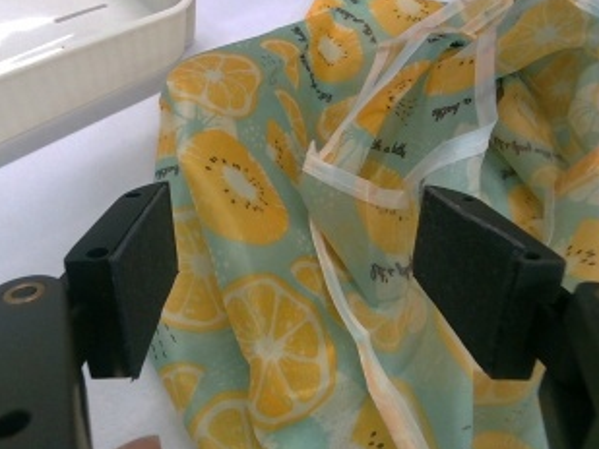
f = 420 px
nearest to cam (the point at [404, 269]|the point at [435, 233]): the point at [435, 233]
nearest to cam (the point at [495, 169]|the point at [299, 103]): the point at [299, 103]
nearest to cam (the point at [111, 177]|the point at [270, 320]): the point at [270, 320]
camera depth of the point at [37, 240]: 172 mm
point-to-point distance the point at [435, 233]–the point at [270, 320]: 61 mm
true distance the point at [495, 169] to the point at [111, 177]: 211 mm
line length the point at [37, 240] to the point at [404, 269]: 151 mm
